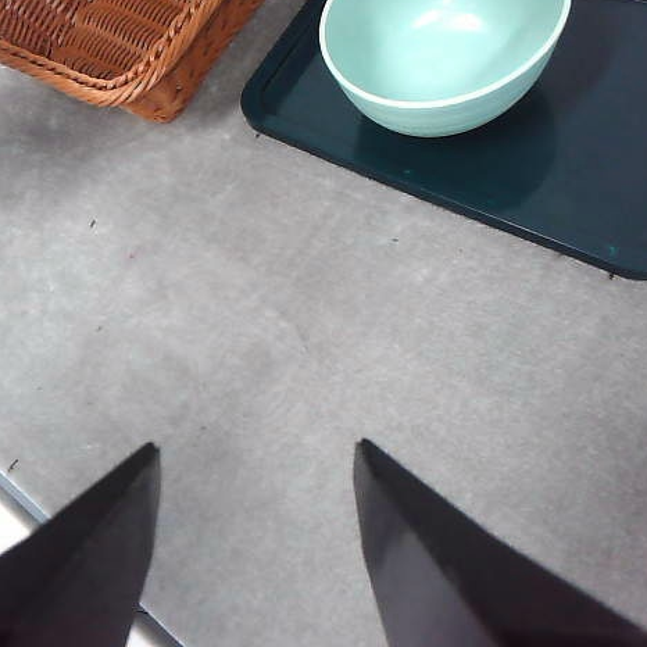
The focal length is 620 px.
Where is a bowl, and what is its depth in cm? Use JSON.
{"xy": [444, 52], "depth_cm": 36.6}
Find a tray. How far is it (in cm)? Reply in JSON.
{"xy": [590, 175], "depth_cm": 31.2}
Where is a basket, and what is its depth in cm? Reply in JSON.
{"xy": [111, 38], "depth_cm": 46.6}
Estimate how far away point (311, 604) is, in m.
0.281
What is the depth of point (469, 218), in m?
0.329
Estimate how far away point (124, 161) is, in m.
0.425
